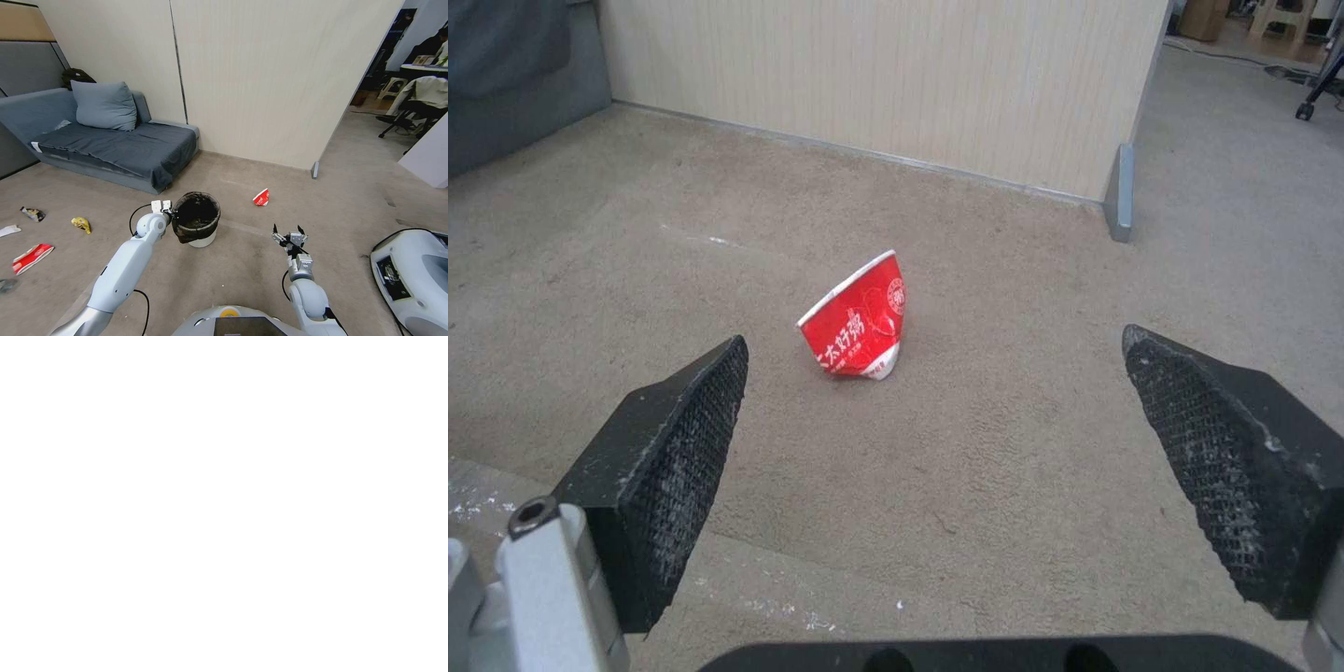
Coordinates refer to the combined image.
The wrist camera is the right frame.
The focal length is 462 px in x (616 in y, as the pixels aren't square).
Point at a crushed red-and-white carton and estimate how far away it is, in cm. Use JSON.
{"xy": [860, 322], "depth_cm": 57.6}
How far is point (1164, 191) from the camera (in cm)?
110.4
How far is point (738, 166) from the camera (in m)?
0.96
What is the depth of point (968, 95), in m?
0.96
